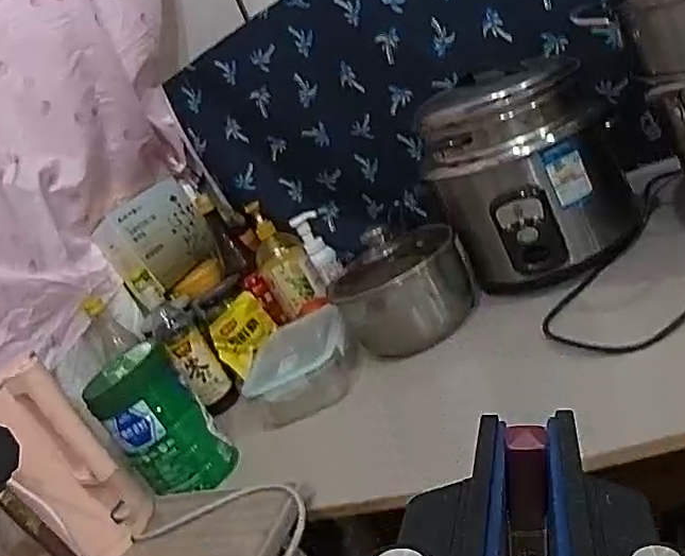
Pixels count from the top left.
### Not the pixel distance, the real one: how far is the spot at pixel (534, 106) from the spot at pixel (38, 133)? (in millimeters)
764 millimeters

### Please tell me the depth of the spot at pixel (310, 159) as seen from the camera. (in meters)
1.188 meters

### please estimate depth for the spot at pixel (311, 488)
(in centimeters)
68.1 centimeters

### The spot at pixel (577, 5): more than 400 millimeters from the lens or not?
yes

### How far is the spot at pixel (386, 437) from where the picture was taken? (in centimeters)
69.4 centimeters

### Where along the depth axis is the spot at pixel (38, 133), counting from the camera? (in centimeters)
97.1 centimeters

